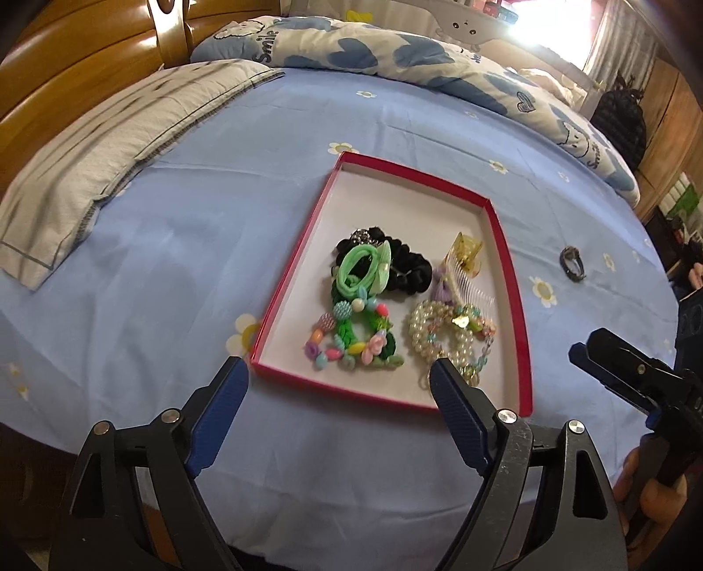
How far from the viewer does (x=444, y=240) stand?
287 millimetres

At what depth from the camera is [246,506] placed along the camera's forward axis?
12.4cm

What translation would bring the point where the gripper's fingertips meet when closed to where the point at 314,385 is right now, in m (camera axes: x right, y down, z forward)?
(-0.014, 0.022, 0.022)

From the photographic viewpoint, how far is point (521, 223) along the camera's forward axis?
1.119 feet

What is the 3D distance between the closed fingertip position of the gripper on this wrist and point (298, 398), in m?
0.06

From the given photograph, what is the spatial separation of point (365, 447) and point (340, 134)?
42.4cm

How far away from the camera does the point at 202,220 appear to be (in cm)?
25.2

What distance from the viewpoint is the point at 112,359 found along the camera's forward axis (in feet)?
0.51

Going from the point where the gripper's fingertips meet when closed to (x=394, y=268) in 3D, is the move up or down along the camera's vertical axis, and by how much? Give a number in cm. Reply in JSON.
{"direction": "up", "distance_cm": 5.4}

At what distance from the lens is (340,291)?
200mm

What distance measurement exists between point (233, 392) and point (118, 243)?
24.7 cm

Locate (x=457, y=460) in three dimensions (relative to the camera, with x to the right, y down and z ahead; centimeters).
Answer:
(8.6, 12.5, 15.5)

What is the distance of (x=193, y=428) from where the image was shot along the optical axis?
6.4 cm

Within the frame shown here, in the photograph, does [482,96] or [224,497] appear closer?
[224,497]

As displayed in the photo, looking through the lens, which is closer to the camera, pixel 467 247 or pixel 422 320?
pixel 422 320

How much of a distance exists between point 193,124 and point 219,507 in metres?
0.53

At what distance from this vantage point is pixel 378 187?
0.32m

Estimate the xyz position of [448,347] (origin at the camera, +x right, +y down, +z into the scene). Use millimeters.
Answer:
(87, 47, 200)

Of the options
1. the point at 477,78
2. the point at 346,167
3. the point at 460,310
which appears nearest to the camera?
the point at 460,310

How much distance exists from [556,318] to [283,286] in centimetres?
31.1

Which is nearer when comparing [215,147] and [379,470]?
[379,470]

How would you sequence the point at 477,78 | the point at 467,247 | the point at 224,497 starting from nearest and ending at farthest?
the point at 224,497 → the point at 467,247 → the point at 477,78

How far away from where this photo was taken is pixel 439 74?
601 mm

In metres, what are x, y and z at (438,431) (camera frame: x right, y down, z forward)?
(0.072, 0.103, 0.167)

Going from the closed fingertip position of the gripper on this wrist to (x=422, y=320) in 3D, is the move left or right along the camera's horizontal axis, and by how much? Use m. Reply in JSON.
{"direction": "right", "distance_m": 0.066}

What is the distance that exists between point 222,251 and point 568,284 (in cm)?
44.6

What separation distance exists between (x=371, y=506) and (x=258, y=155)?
0.40 meters
